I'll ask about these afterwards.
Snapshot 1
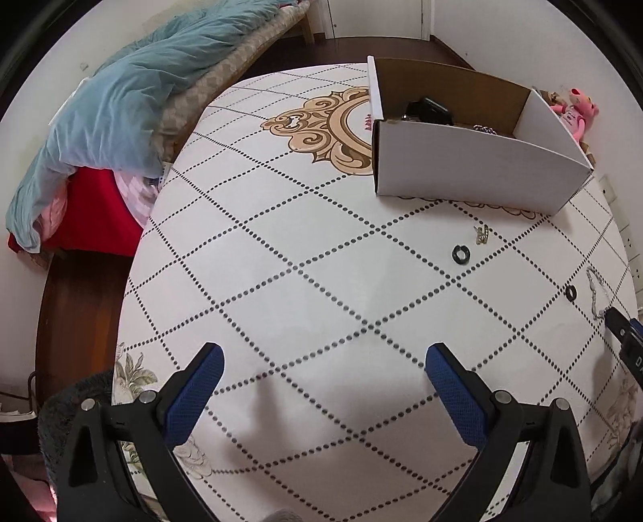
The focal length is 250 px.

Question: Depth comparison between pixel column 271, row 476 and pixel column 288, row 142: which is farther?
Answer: pixel column 288, row 142

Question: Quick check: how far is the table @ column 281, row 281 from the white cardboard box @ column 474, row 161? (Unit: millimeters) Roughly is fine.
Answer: 152

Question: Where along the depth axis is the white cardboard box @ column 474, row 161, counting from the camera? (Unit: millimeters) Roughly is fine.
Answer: 125

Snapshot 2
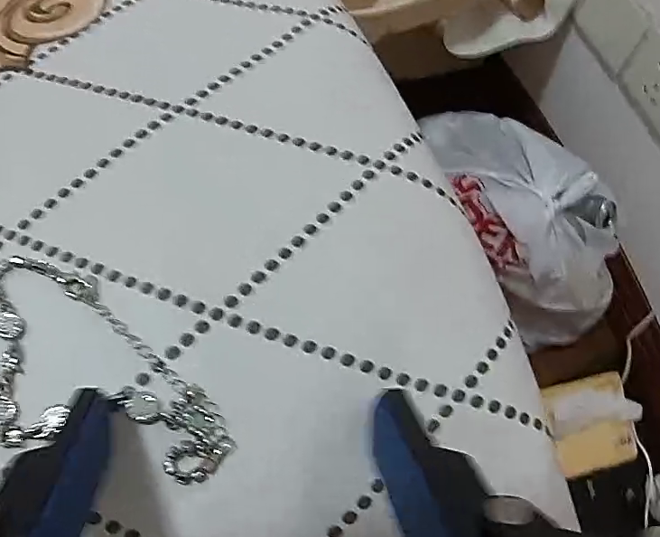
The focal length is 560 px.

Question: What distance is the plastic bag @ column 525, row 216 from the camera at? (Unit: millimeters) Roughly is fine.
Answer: 489

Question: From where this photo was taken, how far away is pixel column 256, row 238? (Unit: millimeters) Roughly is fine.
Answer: 145

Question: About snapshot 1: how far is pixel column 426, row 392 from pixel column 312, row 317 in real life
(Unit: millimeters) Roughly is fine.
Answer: 85

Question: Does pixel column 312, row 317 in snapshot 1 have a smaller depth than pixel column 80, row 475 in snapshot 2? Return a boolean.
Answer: False

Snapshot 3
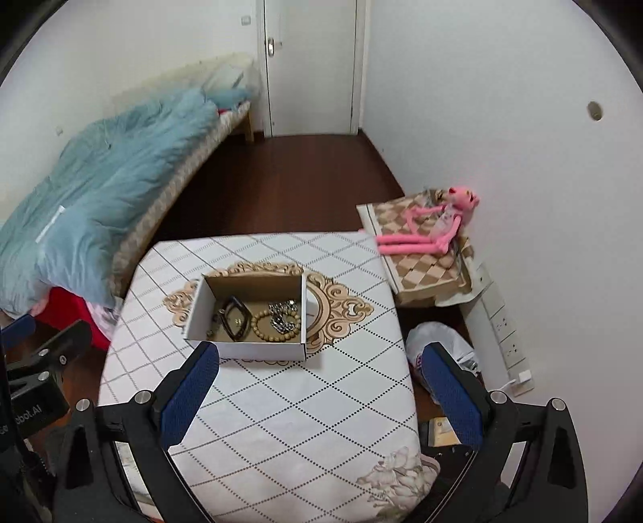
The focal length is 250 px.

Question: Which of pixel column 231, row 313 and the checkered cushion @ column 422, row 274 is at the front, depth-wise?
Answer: pixel column 231, row 313

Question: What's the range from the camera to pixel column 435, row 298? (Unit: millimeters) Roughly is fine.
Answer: 743

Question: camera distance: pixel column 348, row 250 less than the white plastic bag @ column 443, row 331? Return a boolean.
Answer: True

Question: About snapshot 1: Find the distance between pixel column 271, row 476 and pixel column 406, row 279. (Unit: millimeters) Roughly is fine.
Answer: 157

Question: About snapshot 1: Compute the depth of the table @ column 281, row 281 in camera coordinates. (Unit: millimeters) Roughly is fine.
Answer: 164

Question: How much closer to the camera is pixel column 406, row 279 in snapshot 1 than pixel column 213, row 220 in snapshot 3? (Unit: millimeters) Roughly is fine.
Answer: 1162

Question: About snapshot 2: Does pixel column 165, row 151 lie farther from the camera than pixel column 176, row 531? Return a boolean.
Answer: True

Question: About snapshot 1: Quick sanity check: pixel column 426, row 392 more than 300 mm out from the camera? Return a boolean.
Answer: False

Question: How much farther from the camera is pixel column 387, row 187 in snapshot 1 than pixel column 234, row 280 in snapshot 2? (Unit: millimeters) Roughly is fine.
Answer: 28

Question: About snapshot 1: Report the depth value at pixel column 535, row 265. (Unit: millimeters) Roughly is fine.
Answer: 140

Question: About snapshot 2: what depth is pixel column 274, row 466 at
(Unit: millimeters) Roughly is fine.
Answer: 121

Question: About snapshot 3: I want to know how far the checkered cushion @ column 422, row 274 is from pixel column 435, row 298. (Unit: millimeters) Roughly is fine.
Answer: 93

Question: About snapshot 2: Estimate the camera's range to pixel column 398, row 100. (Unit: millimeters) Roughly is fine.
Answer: 176

